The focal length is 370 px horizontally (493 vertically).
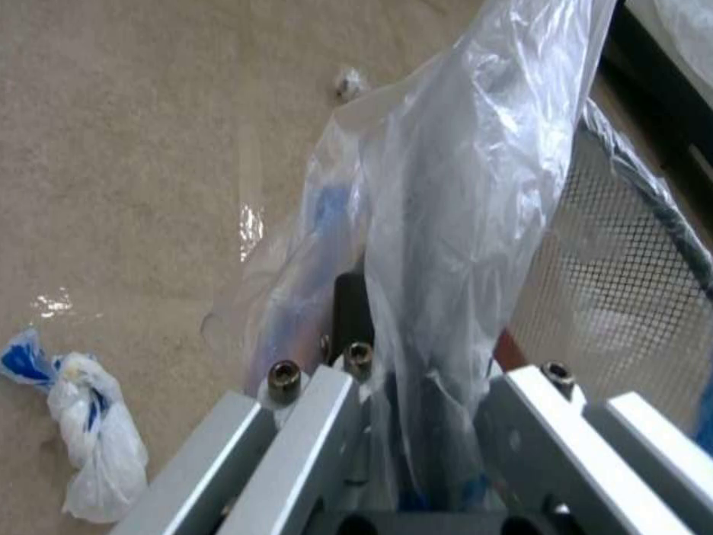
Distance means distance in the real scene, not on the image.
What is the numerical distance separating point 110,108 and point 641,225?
2.394ft

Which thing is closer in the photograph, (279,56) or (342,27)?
(279,56)

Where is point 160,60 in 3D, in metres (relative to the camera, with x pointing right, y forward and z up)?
(-0.382, 0.720, 0.302)

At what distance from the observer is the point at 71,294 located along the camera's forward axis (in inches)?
18.50

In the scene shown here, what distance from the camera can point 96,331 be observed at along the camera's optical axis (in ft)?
1.52

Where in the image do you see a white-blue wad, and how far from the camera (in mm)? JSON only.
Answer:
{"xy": [97, 436], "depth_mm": 390}

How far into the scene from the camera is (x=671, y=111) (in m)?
2.36

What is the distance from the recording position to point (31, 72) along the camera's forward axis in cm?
58.0

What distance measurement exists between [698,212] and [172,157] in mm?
2820

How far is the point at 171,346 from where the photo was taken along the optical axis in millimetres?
498

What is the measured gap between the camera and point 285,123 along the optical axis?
31.91 inches

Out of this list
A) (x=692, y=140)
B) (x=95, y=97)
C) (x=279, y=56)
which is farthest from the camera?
(x=692, y=140)

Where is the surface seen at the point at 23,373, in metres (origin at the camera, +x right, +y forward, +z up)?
(-0.360, 0.401, -0.086)

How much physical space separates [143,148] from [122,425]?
362mm

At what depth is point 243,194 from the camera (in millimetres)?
670

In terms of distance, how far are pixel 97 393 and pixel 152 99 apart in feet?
1.42

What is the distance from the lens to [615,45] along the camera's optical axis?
104.55 inches

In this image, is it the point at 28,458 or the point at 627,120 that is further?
the point at 627,120
